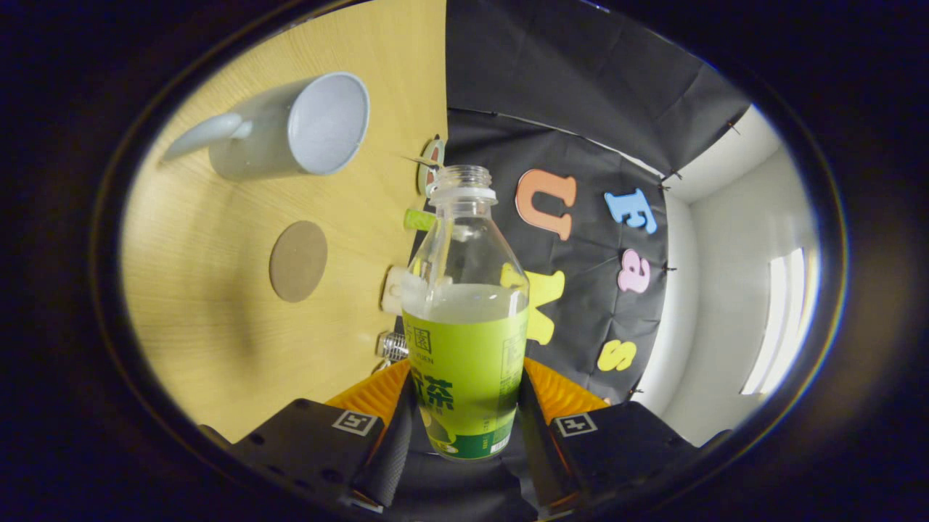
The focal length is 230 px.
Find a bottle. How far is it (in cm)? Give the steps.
Position in the image: (466, 283)
Edge pixels: (403, 313), (528, 313)
Apparent size = 528 − 403 = 125 px
Physical size ≈ 5.4 cm
Depth = focal length × physical size / apparent size = 230 × 5.4 / 125 = 9.9 cm
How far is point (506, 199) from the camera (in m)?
0.896
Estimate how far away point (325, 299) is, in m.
0.358
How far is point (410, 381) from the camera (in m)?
0.108
